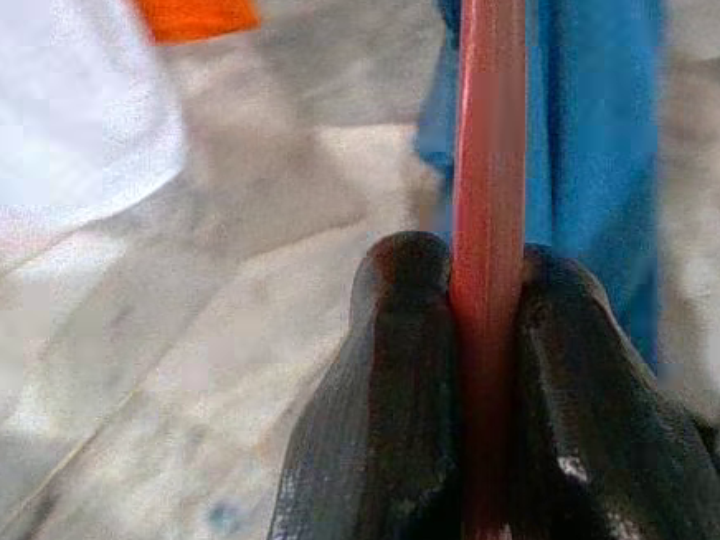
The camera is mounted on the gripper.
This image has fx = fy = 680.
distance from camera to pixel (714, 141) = 31.5 inches
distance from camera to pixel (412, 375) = 2.5 inches
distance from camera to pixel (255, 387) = 29.5 inches
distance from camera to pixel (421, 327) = 2.7 inches
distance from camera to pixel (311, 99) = 34.4 inches
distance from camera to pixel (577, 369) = 2.5 inches
